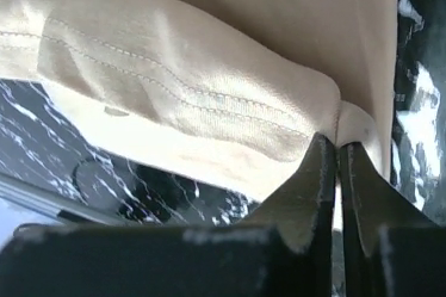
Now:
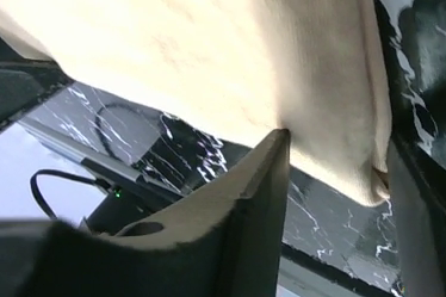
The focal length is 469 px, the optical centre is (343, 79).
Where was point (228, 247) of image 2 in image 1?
on the gripper
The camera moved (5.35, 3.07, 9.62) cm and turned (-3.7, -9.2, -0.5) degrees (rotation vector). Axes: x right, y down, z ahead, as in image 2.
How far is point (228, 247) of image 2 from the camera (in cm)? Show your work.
Same point in image 1: it moves with the camera, so can't triangulate
Depth by eye ≈ 7.1 cm
